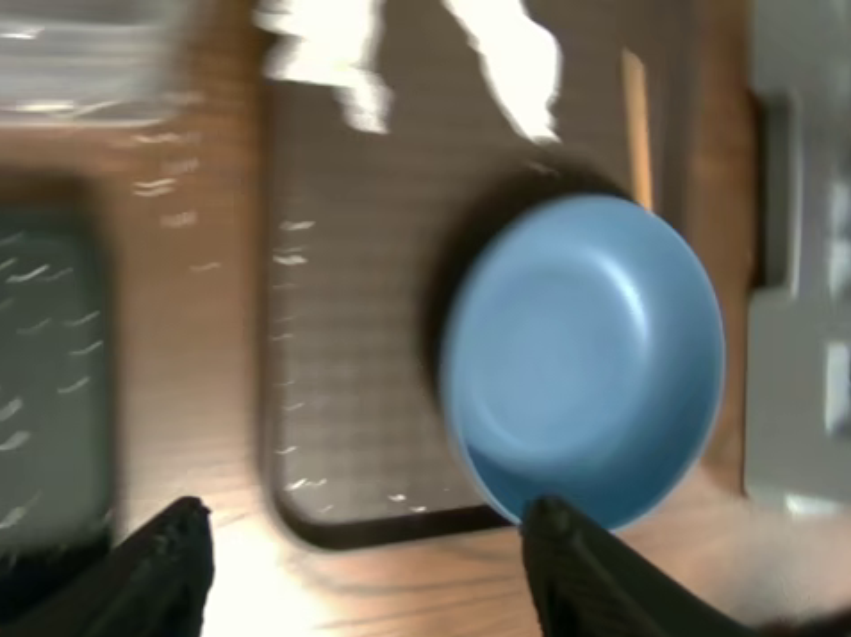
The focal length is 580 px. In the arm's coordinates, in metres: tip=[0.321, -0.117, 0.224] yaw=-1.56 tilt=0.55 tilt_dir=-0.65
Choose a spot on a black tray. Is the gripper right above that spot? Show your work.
Black tray: at (391, 204)
Spot straight below the gripper: (206, 371)
Offset right in the image ≈ 0.105 m
Offset up in the image ≈ 0.096 m
Image right, in the arm's axes = (cos(yaw), sin(yaw)) = (cos(-1.56), sin(-1.56)) = (0.011, -1.000)
Image up, in the arm's axes = (-sin(yaw), cos(yaw)) = (1.000, 0.011)
Move = offset right × image right + offset up × image up = 0.105 × (0.011, -1.000) + 0.096 × (1.000, 0.011) = (0.097, -0.104) m
Target = tip + move = (0.321, -0.117) + (0.097, -0.104) = (0.418, -0.221) m
Distance to move = √(0.097² + (-0.104)²) = 0.142 m
Lined up (within 0.02 m)? 0.142 ≥ 0.02, so no
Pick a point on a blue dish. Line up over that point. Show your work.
Blue dish: at (582, 373)
Spot straight below the gripper: (206, 371)
Offset right in the image ≈ 0.246 m
Offset up in the image ≈ -0.009 m
Image right, in the arm's axes = (cos(yaw), sin(yaw)) = (cos(-1.56), sin(-1.56)) = (0.011, -1.000)
Image up, in the arm's axes = (-sin(yaw), cos(yaw)) = (1.000, 0.011)
Move = offset right × image right + offset up × image up = 0.246 × (0.011, -1.000) + (-0.009) × (1.000, 0.011) = (-0.006, -0.246) m
Target = tip + move = (0.321, -0.117) + (-0.006, -0.246) = (0.315, -0.363) m
Distance to move = √((-0.006)² + (-0.246)²) = 0.246 m
Lined up before the move (within 0.02 m)? 0.246 ≥ 0.02, so no
